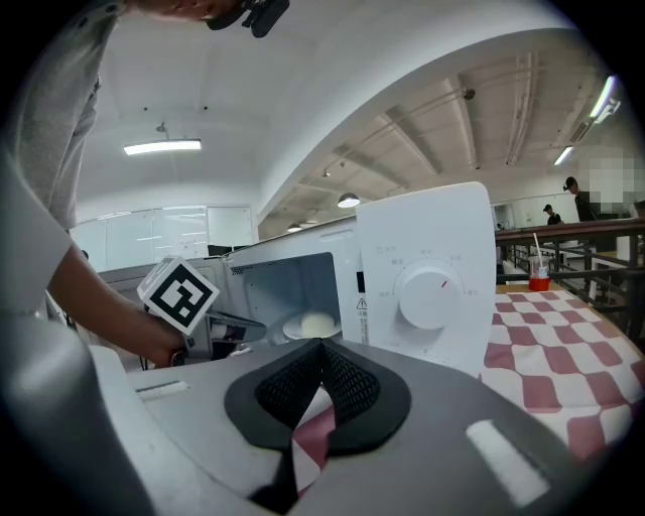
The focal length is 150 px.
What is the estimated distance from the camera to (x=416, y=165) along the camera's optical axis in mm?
3538

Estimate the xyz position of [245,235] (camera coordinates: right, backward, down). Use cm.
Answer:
(-166.7, -304.2, -54.6)

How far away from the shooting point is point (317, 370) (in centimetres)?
9.4

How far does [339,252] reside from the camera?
0.537 feet

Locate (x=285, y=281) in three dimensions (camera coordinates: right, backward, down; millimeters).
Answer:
(-125, -500, 71)

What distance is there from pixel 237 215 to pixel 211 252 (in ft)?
6.826

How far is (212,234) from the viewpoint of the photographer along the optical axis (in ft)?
8.751

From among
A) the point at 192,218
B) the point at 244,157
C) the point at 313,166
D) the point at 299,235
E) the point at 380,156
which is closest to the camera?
the point at 299,235

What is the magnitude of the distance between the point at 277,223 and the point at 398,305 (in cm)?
521.0

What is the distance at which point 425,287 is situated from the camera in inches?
3.18

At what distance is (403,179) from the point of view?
14.005ft

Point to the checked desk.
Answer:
(564, 343)

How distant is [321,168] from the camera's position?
130.54 inches

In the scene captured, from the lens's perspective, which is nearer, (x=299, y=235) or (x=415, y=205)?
(x=415, y=205)

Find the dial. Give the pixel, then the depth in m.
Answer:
[428,296], 0.080 m

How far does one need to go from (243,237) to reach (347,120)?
2844 mm

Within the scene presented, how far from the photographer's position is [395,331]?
0.106 metres

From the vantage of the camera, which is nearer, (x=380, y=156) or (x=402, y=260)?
(x=402, y=260)

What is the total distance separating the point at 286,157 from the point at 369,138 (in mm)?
2076
